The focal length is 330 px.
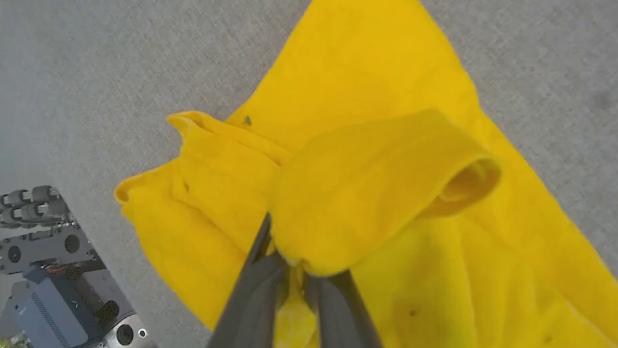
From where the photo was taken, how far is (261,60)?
159 mm

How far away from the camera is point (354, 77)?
150 mm

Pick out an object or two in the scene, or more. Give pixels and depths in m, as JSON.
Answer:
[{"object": "garment", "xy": [363, 65], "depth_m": 0.150}, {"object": "tabletop", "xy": [557, 45], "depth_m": 0.139}]

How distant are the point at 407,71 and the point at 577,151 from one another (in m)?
0.074

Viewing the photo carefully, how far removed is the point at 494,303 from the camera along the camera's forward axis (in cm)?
13.4

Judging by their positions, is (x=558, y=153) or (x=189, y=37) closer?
(x=558, y=153)

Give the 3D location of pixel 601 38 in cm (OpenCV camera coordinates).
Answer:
(11.8, -5.4, 13.8)

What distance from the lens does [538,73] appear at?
0.457 ft

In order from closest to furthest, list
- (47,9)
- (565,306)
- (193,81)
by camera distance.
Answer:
1. (565,306)
2. (193,81)
3. (47,9)

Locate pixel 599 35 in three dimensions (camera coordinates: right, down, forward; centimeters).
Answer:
(11.7, -5.6, 13.8)

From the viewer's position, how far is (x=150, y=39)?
17.0cm

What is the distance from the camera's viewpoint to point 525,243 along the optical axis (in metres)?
0.140

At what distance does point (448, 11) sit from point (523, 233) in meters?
0.098

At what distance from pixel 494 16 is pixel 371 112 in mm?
63

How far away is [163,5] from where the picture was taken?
16.9 centimetres

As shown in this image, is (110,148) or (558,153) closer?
(558,153)

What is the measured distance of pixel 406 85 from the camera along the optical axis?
0.145m

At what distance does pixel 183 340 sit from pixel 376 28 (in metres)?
0.185
